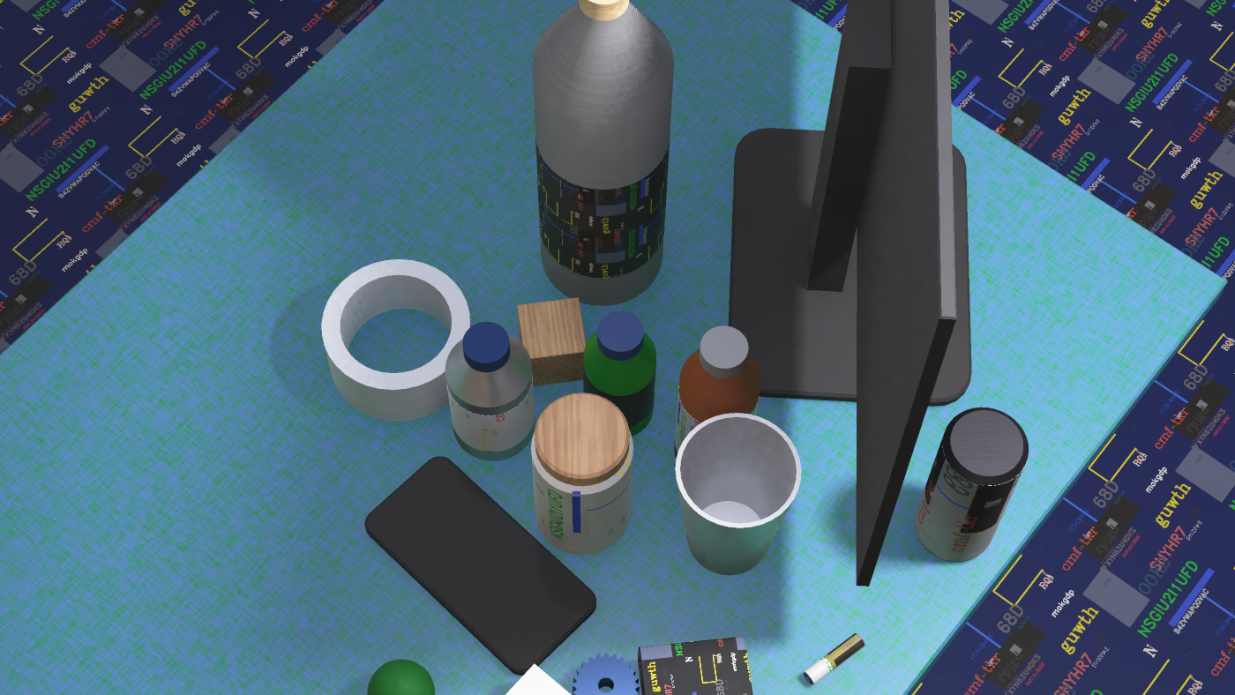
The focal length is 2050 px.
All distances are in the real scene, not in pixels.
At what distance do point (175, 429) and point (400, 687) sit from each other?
10.33 inches

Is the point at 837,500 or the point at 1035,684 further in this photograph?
the point at 1035,684

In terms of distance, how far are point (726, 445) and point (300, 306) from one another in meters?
0.336

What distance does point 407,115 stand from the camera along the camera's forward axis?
5.022ft

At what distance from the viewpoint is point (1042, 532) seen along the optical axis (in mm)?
2267

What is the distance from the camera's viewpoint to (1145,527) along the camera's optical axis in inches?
89.42

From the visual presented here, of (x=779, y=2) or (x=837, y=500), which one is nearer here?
(x=837, y=500)

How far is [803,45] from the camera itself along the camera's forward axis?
156.4 centimetres

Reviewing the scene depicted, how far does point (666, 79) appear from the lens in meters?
1.261

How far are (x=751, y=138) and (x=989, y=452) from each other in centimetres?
36.0

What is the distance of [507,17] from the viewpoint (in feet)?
5.163

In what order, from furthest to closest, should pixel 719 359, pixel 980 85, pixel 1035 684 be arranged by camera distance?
pixel 980 85 → pixel 1035 684 → pixel 719 359

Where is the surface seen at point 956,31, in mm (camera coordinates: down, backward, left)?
(-399, -2585, -428)

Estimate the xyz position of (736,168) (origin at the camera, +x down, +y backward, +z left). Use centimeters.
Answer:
(-13.1, -150.0, -8.7)

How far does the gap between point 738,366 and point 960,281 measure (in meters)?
0.259

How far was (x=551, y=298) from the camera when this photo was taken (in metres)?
1.459

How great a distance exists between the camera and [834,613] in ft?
4.431

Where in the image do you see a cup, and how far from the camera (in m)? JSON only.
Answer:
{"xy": [735, 489], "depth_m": 1.369}
